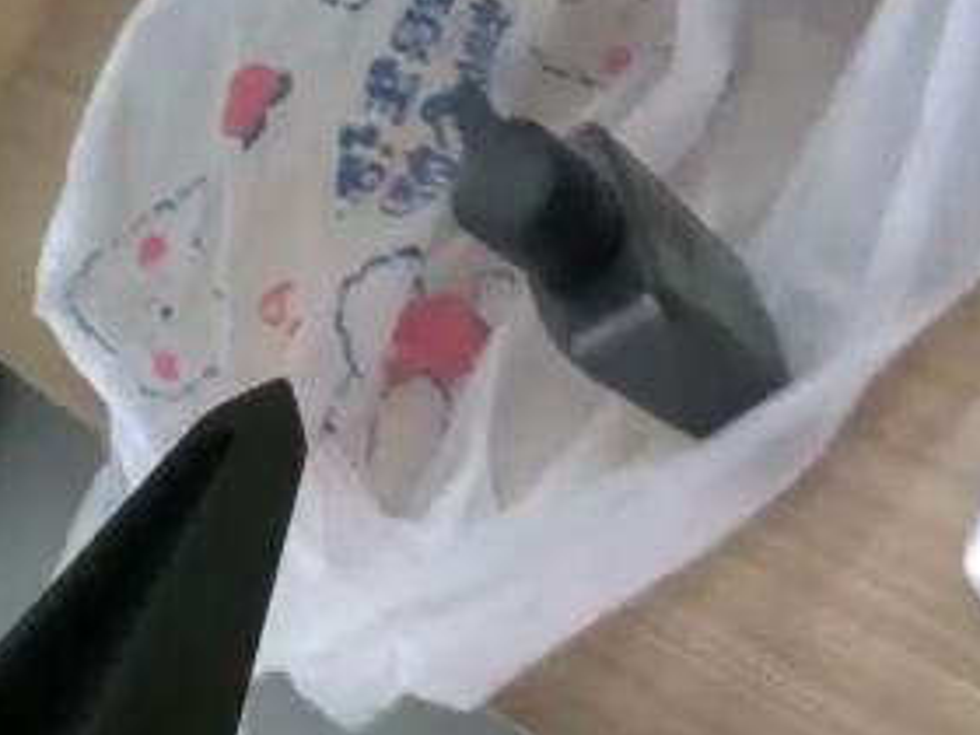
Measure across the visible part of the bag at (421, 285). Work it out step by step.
Actual span ≈ 26.8 cm
Edge pixels: (40, 285), (967, 285)
Span in the image = 967 − 40 = 927 px
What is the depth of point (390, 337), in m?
0.423
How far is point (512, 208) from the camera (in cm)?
26.8
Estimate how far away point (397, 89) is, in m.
0.427
